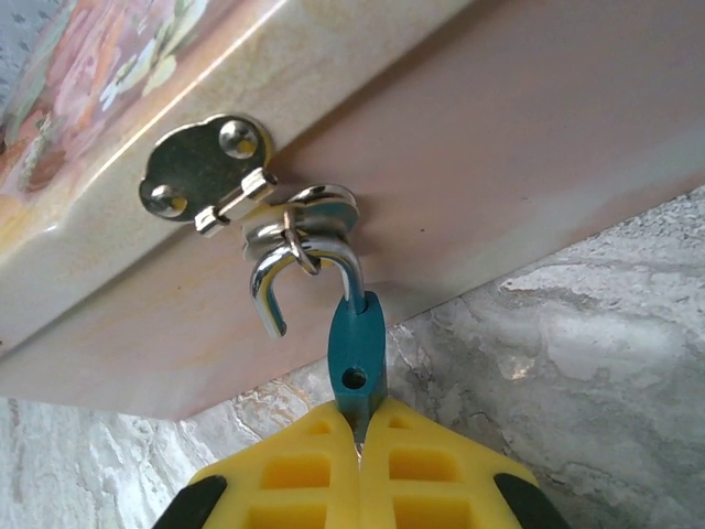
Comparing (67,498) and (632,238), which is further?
(67,498)

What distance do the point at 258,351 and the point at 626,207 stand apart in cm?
9.8

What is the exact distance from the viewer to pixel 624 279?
94 mm

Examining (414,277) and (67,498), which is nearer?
(414,277)

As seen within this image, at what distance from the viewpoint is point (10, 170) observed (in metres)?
0.10

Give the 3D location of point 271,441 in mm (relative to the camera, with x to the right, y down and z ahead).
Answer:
(-15, 31, 76)

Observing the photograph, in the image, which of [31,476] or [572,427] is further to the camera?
[31,476]

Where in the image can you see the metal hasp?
(209, 176)

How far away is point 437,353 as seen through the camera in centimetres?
11.3

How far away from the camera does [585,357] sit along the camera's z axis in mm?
92

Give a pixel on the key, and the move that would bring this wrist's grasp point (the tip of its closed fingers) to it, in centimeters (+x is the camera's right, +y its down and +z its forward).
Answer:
[358, 439], offset (0.0, -0.5, -1.8)

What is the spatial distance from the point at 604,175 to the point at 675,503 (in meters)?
0.06

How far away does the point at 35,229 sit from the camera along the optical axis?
0.07m

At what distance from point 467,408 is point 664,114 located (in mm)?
72

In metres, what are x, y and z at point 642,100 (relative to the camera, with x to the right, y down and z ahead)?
(0.047, -0.027, 0.070)

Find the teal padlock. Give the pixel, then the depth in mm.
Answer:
(358,342), 87 mm

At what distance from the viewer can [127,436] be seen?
0.18 meters

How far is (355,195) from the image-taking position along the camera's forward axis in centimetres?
7.7

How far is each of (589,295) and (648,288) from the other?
1.1 centimetres

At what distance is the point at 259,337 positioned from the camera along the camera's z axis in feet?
0.38
